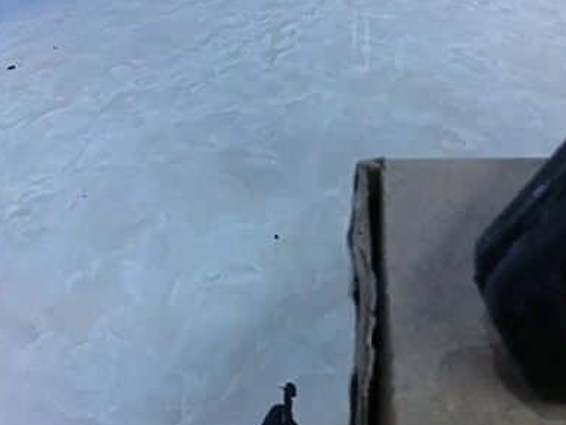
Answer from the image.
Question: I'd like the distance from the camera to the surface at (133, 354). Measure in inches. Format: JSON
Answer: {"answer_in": 6.2}

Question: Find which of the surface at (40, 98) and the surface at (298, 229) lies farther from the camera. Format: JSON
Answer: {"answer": "surface at (40, 98)"}

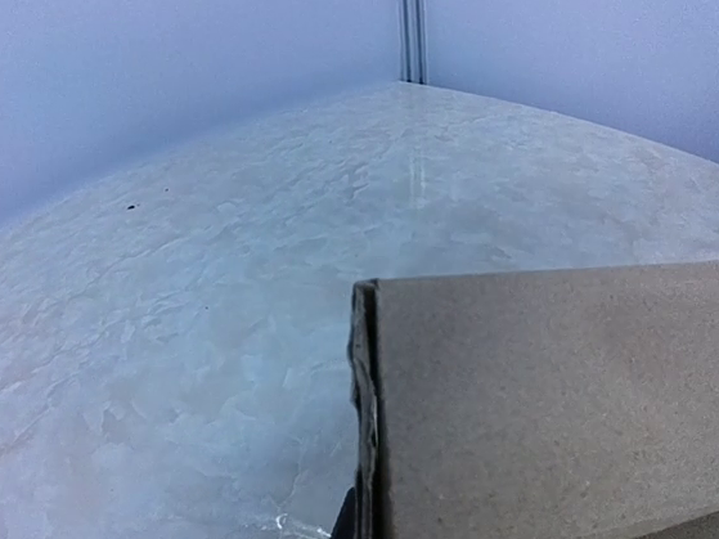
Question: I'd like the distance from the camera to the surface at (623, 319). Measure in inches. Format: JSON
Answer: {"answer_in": 2.4}

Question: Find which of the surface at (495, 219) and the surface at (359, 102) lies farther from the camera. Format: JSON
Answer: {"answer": "surface at (359, 102)"}

